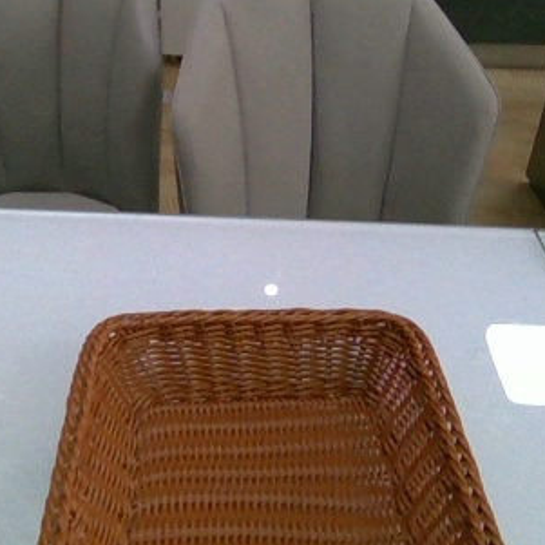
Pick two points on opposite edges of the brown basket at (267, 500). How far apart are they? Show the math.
Actual span ≈ 24.9 cm
Edges: (51, 492), (482, 492)
Span in the image = 482 - 51 = 431 px
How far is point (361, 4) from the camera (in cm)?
99.5
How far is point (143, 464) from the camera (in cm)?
50.3
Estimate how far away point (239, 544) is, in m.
0.451
